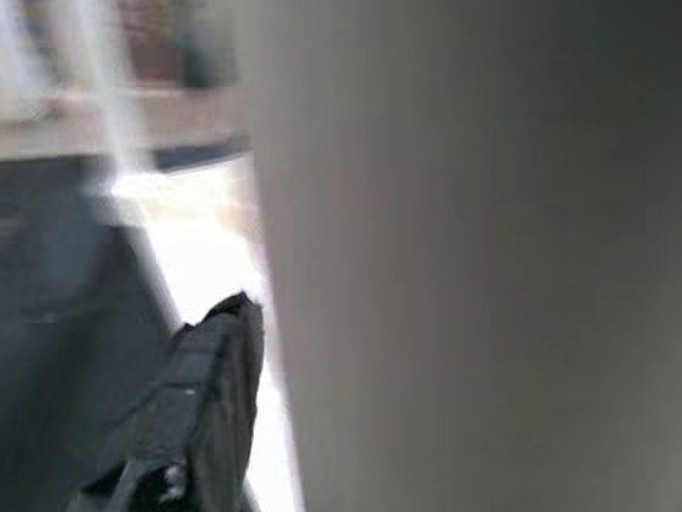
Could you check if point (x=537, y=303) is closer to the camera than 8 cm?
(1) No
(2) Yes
2
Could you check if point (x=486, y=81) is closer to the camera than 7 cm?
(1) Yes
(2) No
1
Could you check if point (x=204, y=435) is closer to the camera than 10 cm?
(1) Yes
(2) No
1
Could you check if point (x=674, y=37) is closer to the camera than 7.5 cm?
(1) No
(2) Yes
2
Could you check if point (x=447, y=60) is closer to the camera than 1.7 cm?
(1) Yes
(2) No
2
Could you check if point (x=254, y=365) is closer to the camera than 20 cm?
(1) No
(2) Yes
2
